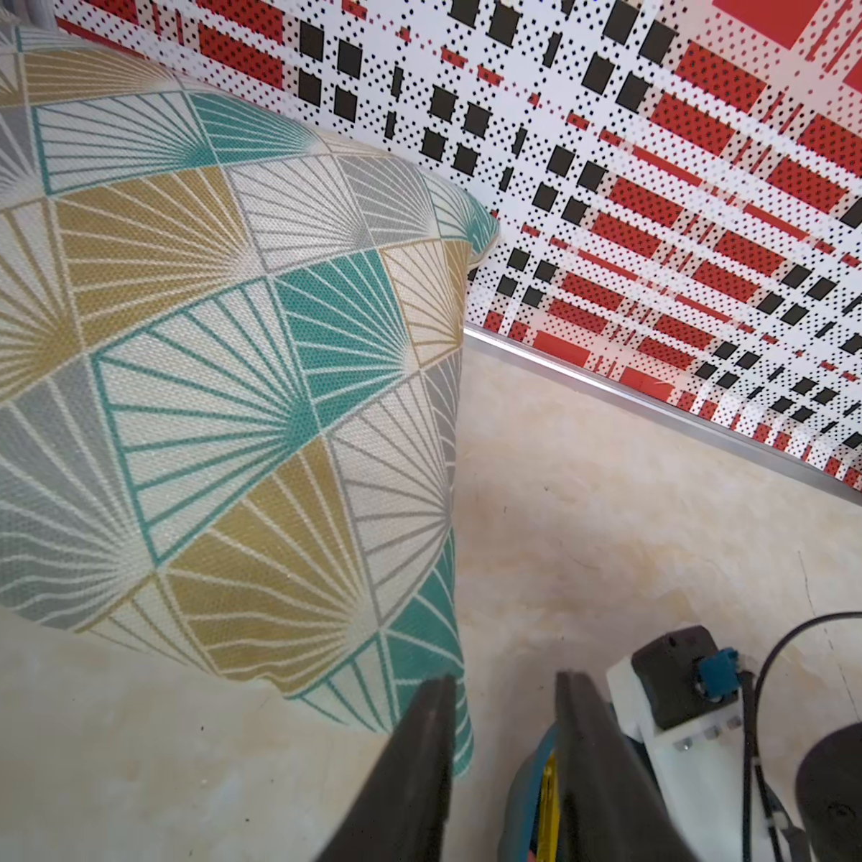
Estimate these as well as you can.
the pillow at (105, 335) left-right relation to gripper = left
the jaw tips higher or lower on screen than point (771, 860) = higher
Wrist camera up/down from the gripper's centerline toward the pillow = up
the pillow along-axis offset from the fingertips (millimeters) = 107
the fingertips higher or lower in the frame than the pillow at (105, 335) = lower
